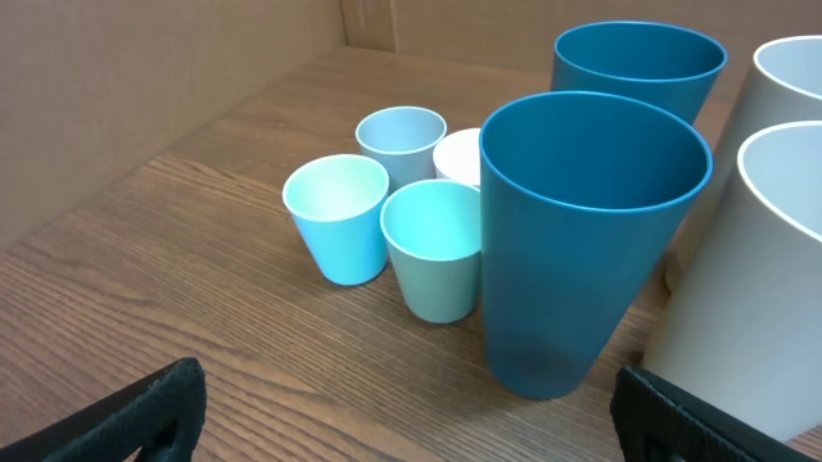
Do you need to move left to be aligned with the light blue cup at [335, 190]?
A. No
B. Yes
B.
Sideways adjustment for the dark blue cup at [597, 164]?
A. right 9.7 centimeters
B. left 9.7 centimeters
A.
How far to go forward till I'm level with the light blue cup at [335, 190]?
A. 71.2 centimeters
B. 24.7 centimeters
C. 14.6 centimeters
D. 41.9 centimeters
B.
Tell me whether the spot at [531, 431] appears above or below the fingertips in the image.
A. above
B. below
B.
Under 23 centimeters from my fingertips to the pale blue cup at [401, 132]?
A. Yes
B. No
B.
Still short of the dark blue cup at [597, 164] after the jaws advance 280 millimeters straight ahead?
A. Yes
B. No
B.
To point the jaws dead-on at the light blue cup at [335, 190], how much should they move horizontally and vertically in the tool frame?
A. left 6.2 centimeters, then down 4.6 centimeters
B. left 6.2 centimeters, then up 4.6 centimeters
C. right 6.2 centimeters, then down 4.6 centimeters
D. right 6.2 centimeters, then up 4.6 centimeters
A.
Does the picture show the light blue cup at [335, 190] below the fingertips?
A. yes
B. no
B.
